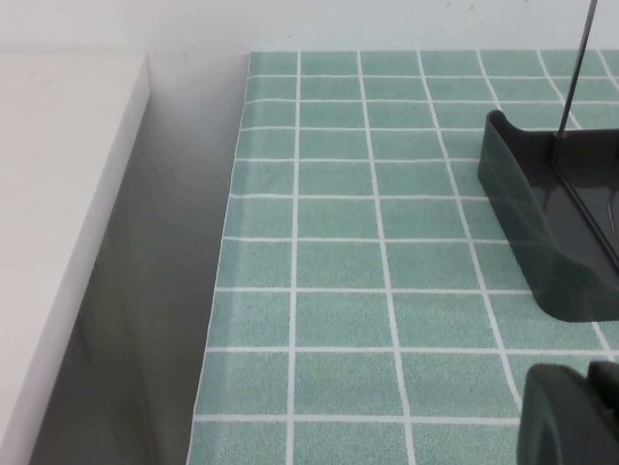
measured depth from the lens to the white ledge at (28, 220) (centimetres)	41.2
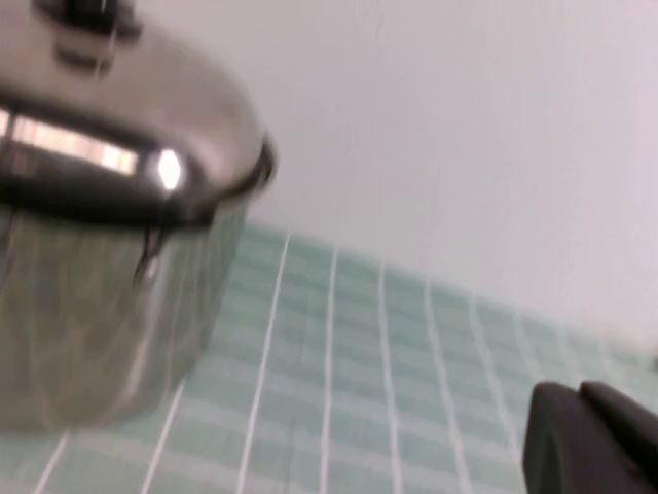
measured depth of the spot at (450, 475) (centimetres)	40.4
